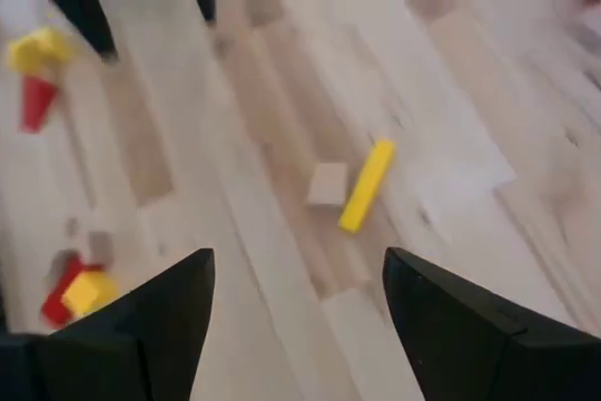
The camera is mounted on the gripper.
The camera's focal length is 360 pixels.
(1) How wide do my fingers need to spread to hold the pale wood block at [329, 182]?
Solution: The pale wood block at [329, 182]: about 3.0 cm.
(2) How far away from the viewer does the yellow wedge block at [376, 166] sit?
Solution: Somewhere near 27.8 cm.
